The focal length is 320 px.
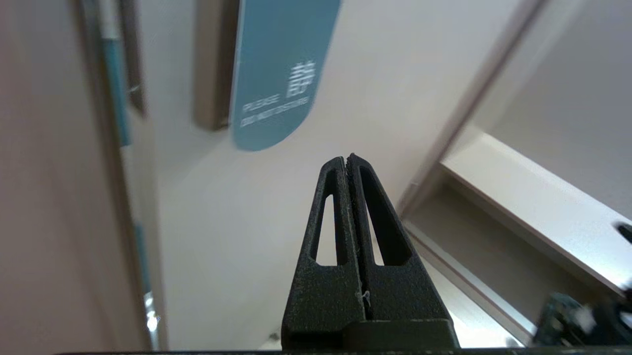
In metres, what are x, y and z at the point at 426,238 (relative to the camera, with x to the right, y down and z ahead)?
(0.435, 0.224, 1.288)

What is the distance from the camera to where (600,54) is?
0.983 m

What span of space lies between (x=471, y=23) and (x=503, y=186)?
2.337 feet

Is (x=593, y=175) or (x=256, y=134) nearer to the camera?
(x=256, y=134)

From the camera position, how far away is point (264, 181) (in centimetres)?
41.6

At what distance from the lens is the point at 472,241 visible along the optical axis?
1.331 metres

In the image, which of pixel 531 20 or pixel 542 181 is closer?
pixel 531 20

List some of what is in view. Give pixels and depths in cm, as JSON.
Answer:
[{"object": "sign", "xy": [277, 79], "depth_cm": 21.4}]

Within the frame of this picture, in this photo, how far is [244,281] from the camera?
22.49 inches

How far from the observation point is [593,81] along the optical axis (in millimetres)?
1019

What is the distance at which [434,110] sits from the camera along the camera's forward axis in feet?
2.446

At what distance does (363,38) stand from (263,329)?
79.1cm

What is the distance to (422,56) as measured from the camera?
0.519 metres

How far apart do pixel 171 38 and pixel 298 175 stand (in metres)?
0.278

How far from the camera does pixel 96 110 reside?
24.1 cm

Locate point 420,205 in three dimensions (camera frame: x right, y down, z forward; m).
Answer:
(0.452, 0.100, 1.408)

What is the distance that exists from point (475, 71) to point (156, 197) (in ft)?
2.524
